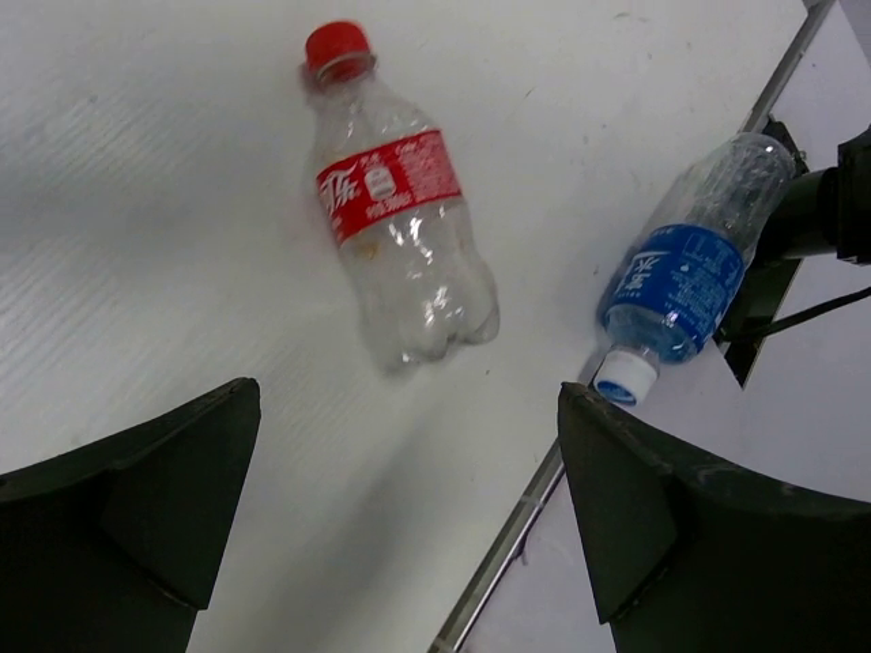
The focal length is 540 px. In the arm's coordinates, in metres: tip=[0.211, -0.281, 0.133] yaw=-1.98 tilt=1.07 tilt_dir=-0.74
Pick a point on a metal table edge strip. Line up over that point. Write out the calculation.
Metal table edge strip: pixel (524, 510)
Spot straight below the gripper: (288, 386)
Gap right in the image ≈ 0.144 m
Gap up in the image ≈ -0.074 m
Image right, in the arm's axes = (cos(yaw), sin(yaw)) = (cos(-1.98), sin(-1.98)) = (-0.398, -0.917)
Image up, in the arm's axes = (-sin(yaw), cos(yaw)) = (0.917, -0.398)
Move = gap right × image right + gap up × image up = 0.144 × (-0.398, -0.917) + (-0.074) × (0.917, -0.398) = (-0.125, -0.103) m
Goal = tip + move = (0.211, -0.281) + (-0.125, -0.103) = (0.086, -0.384) m
Length of the move = √((-0.125)² + (-0.103)²) = 0.162 m
Lined up before the move (within 0.02 m)? 0.162 ≥ 0.02, so no
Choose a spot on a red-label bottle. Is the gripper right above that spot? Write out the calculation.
Red-label bottle: pixel (395, 218)
Spot straight below the gripper: (288, 386)
Gap right in the image ≈ 0.028 m
Gap up in the image ≈ 0.071 m
Image right, in the arm's axes = (cos(yaw), sin(yaw)) = (cos(-1.98), sin(-1.98)) = (-0.398, -0.917)
Image up, in the arm's axes = (-sin(yaw), cos(yaw)) = (0.917, -0.398)
Move = gap right × image right + gap up × image up = 0.028 × (-0.398, -0.917) + 0.071 × (0.917, -0.398) = (0.054, -0.054) m
Goal = tip + move = (0.211, -0.281) + (0.054, -0.054) = (0.265, -0.335) m
Length of the move = √(0.054² + (-0.054)²) = 0.076 m
Lined up (within 0.02 m)? 0.076 ≥ 0.02, so no
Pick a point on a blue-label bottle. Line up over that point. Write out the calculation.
Blue-label bottle: pixel (687, 272)
Spot straight below the gripper: (288, 386)
Gap right in the image ≈ 0.217 m
Gap up in the image ≈ 0.067 m
Image right, in the arm's axes = (cos(yaw), sin(yaw)) = (cos(-1.98), sin(-1.98)) = (-0.398, -0.917)
Image up, in the arm's axes = (-sin(yaw), cos(yaw)) = (0.917, -0.398)
Move = gap right × image right + gap up × image up = 0.217 × (-0.398, -0.917) + 0.067 × (0.917, -0.398) = (-0.025, -0.226) m
Goal = tip + move = (0.211, -0.281) + (-0.025, -0.226) = (0.186, -0.507) m
Length of the move = √((-0.025)² + (-0.226)²) = 0.227 m
Lined up before the move (within 0.02 m)? 0.227 ≥ 0.02, so no
